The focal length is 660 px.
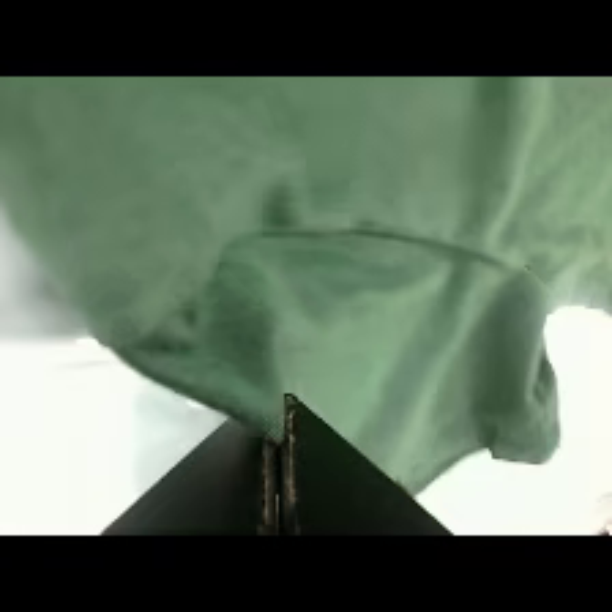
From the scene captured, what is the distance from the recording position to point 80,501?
0.634 ft

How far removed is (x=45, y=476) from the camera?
18.0 centimetres

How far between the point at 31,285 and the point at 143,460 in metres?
0.07

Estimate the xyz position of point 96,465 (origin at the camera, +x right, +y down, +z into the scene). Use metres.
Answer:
(-0.054, 0.043, 0.189)

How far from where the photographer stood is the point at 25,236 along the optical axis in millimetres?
140

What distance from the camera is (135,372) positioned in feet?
0.59

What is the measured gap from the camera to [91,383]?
0.17m

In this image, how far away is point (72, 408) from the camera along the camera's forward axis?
17.2 cm

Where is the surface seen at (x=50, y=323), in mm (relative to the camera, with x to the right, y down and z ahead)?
(-55, 2, 154)

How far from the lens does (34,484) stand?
17.9 cm

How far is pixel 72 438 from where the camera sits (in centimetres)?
17.8

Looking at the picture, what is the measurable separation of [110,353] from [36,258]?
0.117 feet

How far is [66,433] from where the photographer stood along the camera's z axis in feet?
0.58

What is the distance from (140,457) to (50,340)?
0.185 feet

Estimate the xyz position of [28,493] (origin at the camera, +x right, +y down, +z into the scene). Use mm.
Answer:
(-70, 48, 180)
